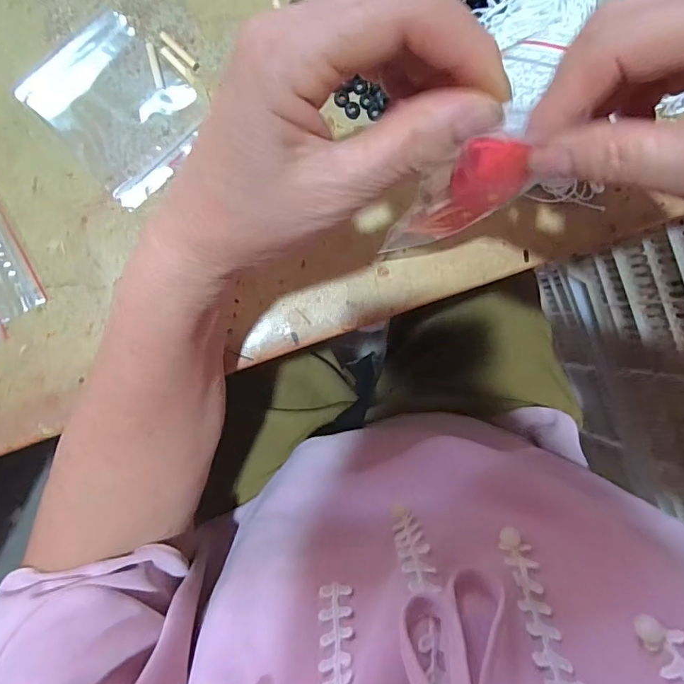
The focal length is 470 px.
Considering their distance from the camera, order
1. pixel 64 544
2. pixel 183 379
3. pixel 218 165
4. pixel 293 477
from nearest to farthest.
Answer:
pixel 218 165, pixel 183 379, pixel 64 544, pixel 293 477

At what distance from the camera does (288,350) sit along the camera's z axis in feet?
0.960

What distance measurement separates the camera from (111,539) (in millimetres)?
257

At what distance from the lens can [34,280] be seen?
28.2 cm

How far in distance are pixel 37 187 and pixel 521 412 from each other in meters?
0.426

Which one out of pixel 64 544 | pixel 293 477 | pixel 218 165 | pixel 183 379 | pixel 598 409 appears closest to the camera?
pixel 218 165

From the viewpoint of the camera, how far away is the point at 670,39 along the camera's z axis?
0.132m

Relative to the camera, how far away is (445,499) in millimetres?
290

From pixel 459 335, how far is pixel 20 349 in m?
0.383

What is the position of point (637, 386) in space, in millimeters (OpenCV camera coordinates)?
(423, 60, 703)

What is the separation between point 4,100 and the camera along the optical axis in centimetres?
27.7

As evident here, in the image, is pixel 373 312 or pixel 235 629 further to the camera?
pixel 373 312

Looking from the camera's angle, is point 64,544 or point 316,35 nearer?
point 316,35

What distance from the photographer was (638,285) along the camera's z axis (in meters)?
0.630

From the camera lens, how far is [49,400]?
0.934ft

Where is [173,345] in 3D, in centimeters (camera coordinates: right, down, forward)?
(-7.2, 0.1, 20.0)

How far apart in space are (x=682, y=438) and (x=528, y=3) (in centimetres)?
60.4

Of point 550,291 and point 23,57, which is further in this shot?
point 550,291

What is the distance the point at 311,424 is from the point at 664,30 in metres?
0.368

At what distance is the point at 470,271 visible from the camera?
29.8 centimetres

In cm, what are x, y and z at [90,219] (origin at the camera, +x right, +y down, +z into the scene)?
(-15.8, -7.7, 28.6)

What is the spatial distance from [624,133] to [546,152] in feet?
0.080

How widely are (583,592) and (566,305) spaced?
0.655 meters
